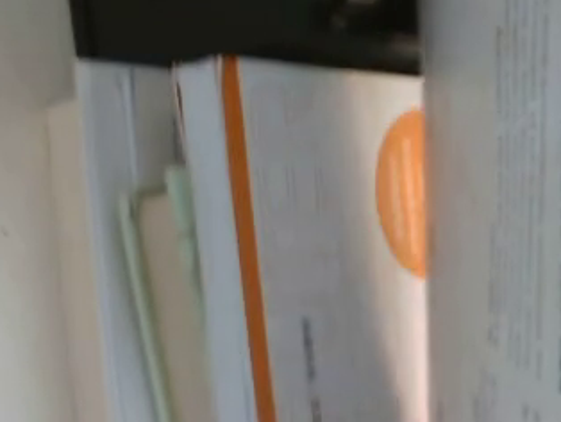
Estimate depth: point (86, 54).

It's about 35.1cm away.

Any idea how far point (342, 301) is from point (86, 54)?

11.5cm or so.

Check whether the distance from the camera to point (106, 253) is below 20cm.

No

